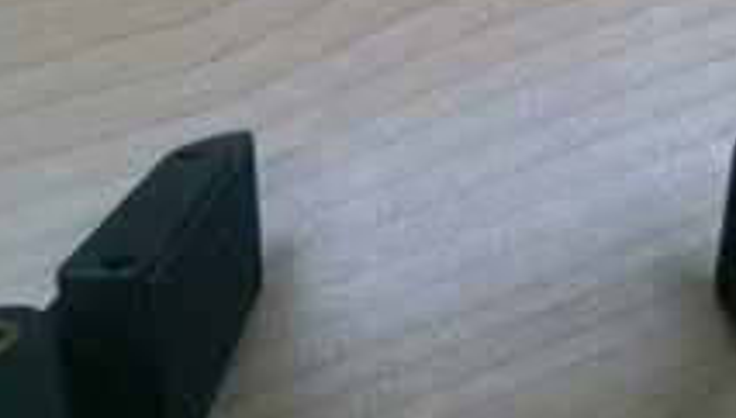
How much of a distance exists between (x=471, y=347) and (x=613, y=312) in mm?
22

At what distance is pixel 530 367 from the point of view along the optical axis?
0.352ft

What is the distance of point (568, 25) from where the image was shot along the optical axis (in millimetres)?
130

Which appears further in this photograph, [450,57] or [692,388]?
[450,57]

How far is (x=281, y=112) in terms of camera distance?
0.126 metres

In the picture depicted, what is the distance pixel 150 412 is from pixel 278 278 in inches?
1.77

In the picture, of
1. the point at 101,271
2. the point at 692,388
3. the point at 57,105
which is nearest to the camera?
the point at 101,271

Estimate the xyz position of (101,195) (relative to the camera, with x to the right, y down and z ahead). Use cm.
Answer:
(-4.2, -0.2, 12.1)

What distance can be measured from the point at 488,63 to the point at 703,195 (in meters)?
0.041

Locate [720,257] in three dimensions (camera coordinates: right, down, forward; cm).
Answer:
(5.2, 0.7, 10.8)

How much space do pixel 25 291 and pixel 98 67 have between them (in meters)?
0.040

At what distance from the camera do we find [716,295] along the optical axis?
110 mm

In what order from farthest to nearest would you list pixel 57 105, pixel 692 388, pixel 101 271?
pixel 57 105 → pixel 692 388 → pixel 101 271

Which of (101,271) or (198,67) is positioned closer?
(101,271)

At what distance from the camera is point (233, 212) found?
0.284 feet

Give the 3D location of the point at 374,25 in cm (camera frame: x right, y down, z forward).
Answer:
(0.1, -3.3, 13.2)

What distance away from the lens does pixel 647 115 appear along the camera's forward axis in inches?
4.81

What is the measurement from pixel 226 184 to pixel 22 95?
0.065 meters

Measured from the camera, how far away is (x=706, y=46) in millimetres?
127

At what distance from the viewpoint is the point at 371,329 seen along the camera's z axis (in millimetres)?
111

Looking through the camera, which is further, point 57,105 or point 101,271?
point 57,105

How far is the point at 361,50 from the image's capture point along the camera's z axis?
0.426 feet
